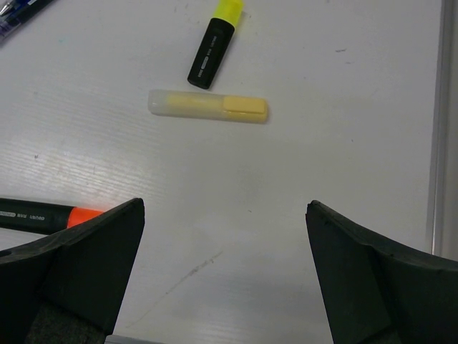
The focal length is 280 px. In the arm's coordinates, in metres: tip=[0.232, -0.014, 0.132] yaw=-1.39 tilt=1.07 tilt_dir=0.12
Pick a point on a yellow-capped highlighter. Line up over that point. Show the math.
Yellow-capped highlighter: at (164, 103)
Going straight down, the gripper lands at: (214, 214)
Error right in the image: about -0.052 m
Error up in the image: about 0.107 m
Image right, in the arm's axes = (cos(yaw), sin(yaw)) = (cos(-1.39), sin(-1.39)) = (0.180, -0.984)
Image up, in the arm's axes = (-sin(yaw), cos(yaw)) = (0.984, 0.180)
Move = error right * image right + error up * image up = -0.052 * (0.180, -0.984) + 0.107 * (0.984, 0.180) = (0.096, 0.070) m
Goal = tip + move = (0.232, -0.014) + (0.096, 0.070) = (0.328, 0.056) m
Distance to move = sqrt(0.096^2 + 0.070^2) = 0.119 m
Lined up before the move (within 0.02 m)? 0.119 >= 0.02, so no
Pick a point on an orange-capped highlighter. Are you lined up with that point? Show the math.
Orange-capped highlighter: at (45, 218)
Going straight down, the gripper lands at: (214, 214)
Error right in the image: about -0.145 m
Error up in the image: about -0.006 m
Image right, in the arm's axes = (cos(yaw), sin(yaw)) = (cos(-1.39), sin(-1.39)) = (0.180, -0.984)
Image up, in the arm's axes = (-sin(yaw), cos(yaw)) = (0.984, 0.180)
Move = error right * image right + error up * image up = -0.145 * (0.180, -0.984) + (-0.006) * (0.984, 0.180) = (-0.032, 0.142) m
Goal = tip + move = (0.232, -0.014) + (-0.032, 0.142) = (0.200, 0.128) m
Distance to move = sqrt((-0.032)^2 + 0.142^2) = 0.146 m
Lined up (within 0.02 m)? 0.146 >= 0.02, so no
